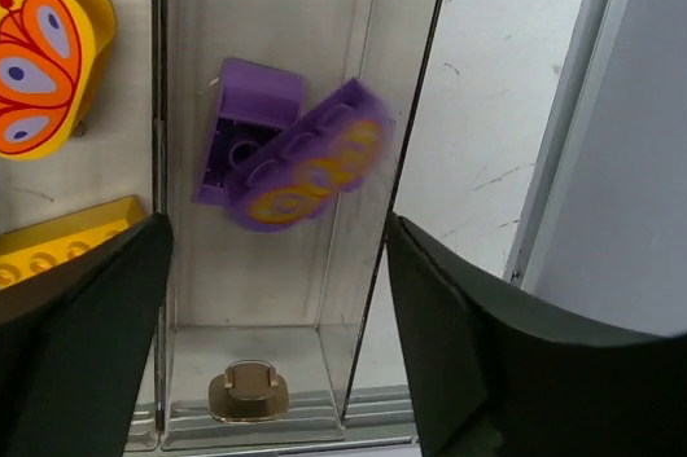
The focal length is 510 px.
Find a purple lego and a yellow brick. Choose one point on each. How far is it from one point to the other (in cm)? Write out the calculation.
Purple lego: pixel (320, 158), depth ≈ 19.0 cm
Yellow brick: pixel (21, 253), depth ≈ 20.6 cm
Gap across the image ≈ 12.7 cm
Depth gap = 20.6 − 19.0 = 1.6 cm
Total distance = √(gap across the image² + depth gap²) = √(12.7² + 1.6²) = 12.8 cm
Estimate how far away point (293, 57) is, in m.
0.206
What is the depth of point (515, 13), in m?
0.210
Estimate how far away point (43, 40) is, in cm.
15.7
